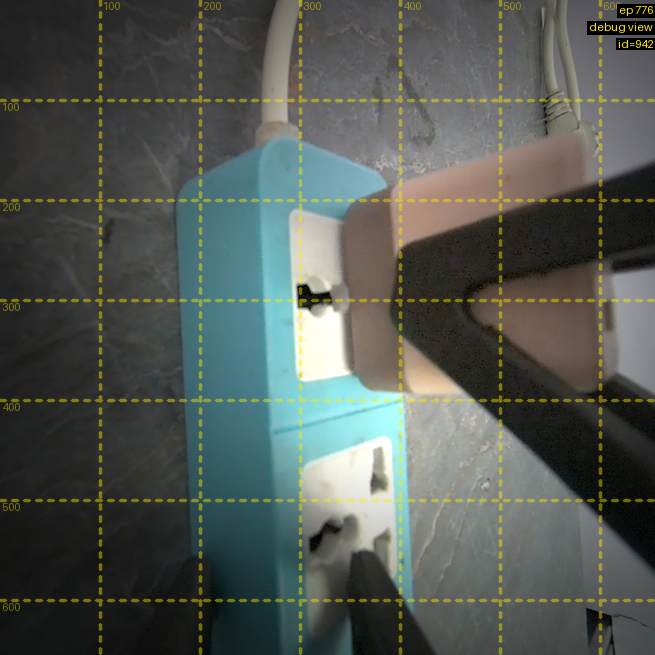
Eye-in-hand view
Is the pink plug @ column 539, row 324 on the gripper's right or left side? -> Right.
